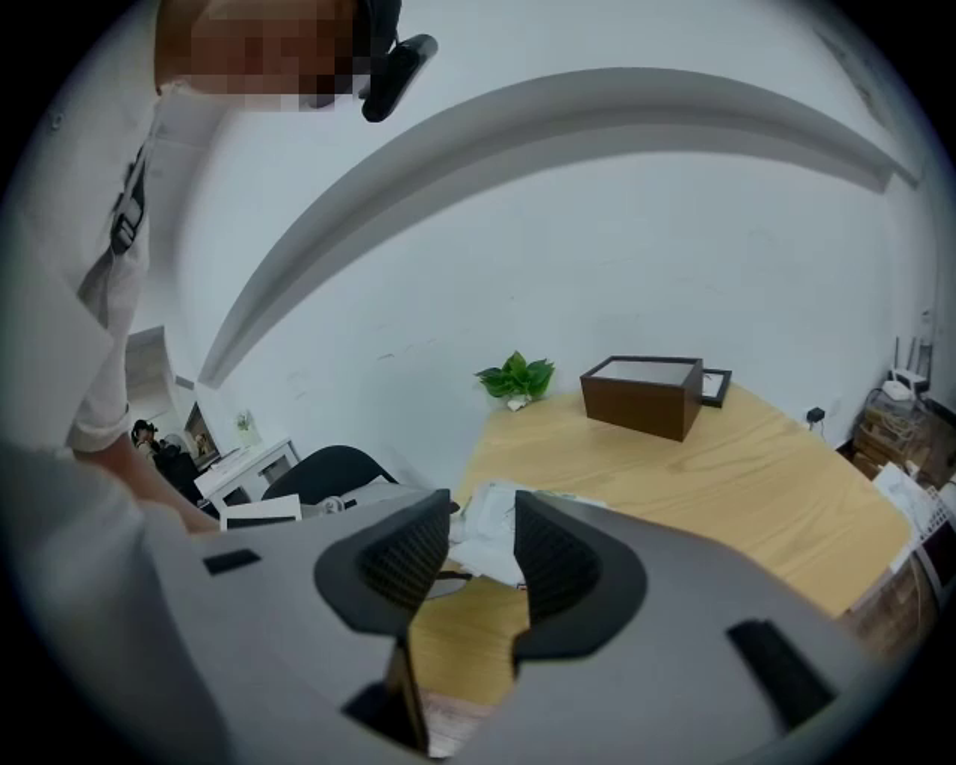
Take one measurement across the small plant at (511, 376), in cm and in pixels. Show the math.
Real span ~ 18.3 cm
Edges: (485, 369), (547, 386)
Apparent span = sqrt((547 - 485)**2 + (386 - 369)**2) = 64 px
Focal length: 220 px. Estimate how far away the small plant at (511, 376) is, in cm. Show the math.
Distance = focal length * real span / apparent span = 220 * 18.3 / 64 = 62.9 cm
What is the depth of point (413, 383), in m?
0.748
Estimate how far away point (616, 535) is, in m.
0.060
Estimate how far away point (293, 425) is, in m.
1.065
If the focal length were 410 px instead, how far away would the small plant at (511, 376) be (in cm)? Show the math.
Distance = focal length * real span / apparent span = 410 * 18.3 / 64 = 117.2 cm
